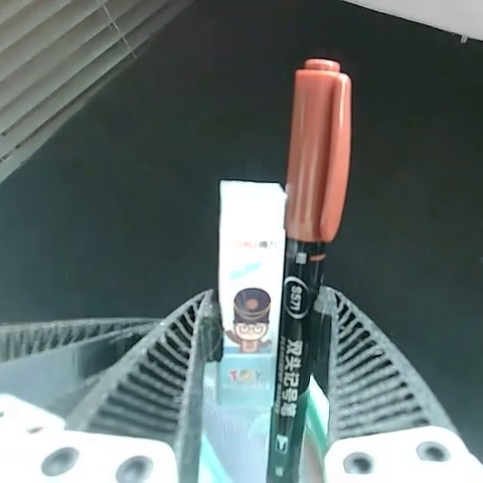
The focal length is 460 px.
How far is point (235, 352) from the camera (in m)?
0.130
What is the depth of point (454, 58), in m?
0.501
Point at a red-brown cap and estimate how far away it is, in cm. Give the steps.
Location: (321, 121)
Opposite edges: (290, 148), (349, 153)
Size in pixels = sqrt((349 - 290)**2 + (153 - 148)**2) = 59 px
Actual size ~ 1.5 cm
Depth = focal length * actual size / size in pixels = 460 * 1.5 / 59 = 11.7 cm
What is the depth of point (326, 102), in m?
0.112
